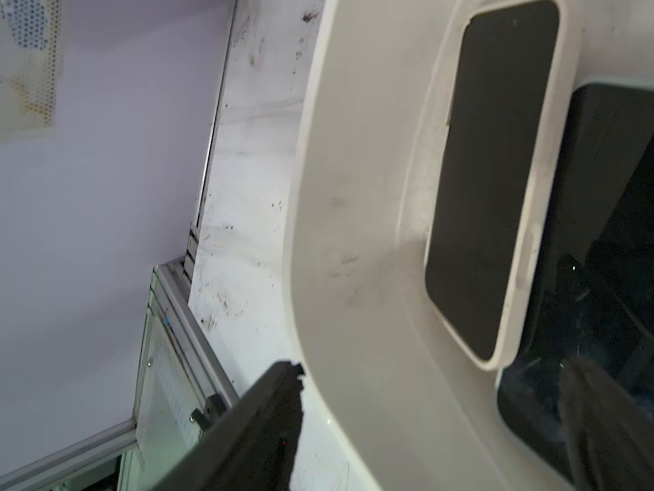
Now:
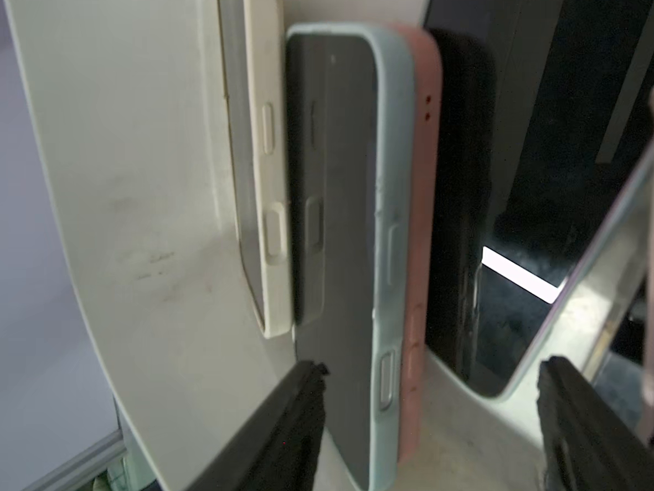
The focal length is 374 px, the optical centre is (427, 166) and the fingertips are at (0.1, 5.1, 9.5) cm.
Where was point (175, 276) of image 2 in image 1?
[357, 280]
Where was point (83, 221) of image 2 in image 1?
[310, 214]
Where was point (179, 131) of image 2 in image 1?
[396, 145]
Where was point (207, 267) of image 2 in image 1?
[382, 278]
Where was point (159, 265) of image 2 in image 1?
[348, 267]
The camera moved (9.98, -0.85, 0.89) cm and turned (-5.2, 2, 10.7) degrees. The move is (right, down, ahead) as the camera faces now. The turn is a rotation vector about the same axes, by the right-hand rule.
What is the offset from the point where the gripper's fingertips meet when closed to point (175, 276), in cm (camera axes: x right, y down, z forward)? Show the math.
Same point in image 1: (357, 280)
Lens distortion: small
Corrected for the turn = (357, 280) rotated by (5.2, -2, -10.7) degrees = (364, 256)
Disparity in x = 364 - 175 = 189 px
Pixels from centre = 364 - 427 = -63 px
Depth = (focal length * move right - pixels from centre * move ahead) / disparity = (374 * 9.98 - (-63) * 0.89) / 189 = (3732.52 - (-56.07)) / 189 = 3788.59 / 189 = 20.0 cm
Right of the camera ~ -13.5 cm
Down from the camera ~ 5.5 cm
Offset = (right, down, depth) - fingertips = (-13.5, 5.5, 20.0) - (0.1, 5.1, 9.5) = (-13.6, 0.4, 10.5) cm
If I closed now, would that point be between the fingertips? no
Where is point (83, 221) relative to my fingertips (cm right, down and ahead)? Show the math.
Same point in image 1: (310, 214)
Lens distortion: small
Corrected for the turn = (310, 214) rotated by (5.2, -2, -10.7) degrees = (305, 202)
Disparity in x = 305 - 83 = 222 px
Pixels from centre = 305 - 427 = -122 px
Depth = (focal length * move right - pixels from centre * move ahead) / disparity = (374 * 9.98 - (-122) * 0.89) / 222 = (3732.52 - (-108.58)) / 222 = 3841.1 / 222 = 17.3 cm
Right of the camera ~ -16.0 cm
Down from the camera ~ 2.4 cm
Offset = (right, down, depth) - fingertips = (-16.0, 2.4, 17.3) - (0.1, 5.1, 9.5) = (-16.1, -2.7, 7.8) cm
If I closed now, would that point be between the fingertips? no
